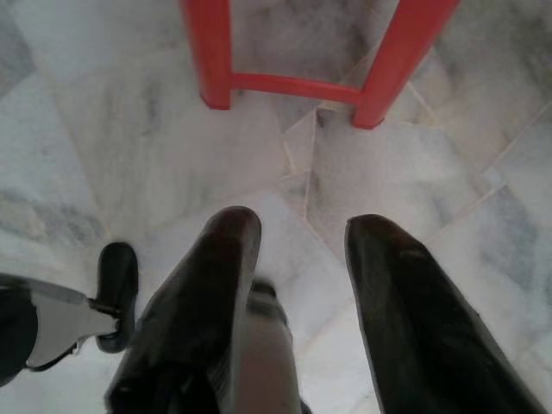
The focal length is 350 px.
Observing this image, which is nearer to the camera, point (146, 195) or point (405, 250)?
point (405, 250)

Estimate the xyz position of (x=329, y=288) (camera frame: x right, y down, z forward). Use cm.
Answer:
(10.0, 15.6, 63.9)

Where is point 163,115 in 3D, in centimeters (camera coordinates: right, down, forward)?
(-20.8, -16.6, 64.9)

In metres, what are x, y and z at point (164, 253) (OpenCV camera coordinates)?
(-0.204, 0.091, 0.642)

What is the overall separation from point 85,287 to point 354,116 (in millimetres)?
591

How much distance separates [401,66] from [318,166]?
25.6 cm

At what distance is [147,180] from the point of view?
64.5 centimetres

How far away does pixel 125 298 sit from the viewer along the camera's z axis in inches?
23.61

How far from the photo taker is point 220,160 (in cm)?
64.6

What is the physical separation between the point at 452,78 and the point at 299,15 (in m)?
0.313

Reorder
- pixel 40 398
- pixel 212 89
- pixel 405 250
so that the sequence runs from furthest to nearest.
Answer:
1. pixel 40 398
2. pixel 212 89
3. pixel 405 250

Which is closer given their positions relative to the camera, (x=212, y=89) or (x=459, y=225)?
(x=212, y=89)

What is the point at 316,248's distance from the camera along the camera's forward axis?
25.26 inches

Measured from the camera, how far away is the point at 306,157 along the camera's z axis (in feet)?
2.123

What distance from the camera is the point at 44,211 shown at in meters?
0.645

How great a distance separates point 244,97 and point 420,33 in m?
0.361

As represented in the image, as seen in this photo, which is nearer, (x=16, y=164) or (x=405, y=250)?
(x=405, y=250)

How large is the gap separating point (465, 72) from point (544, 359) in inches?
21.86

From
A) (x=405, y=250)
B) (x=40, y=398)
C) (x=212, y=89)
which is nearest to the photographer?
(x=405, y=250)

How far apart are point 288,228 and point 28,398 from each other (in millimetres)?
565

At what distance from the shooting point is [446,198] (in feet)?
2.125

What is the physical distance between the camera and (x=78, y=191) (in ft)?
2.116

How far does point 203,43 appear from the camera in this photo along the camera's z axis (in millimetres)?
431
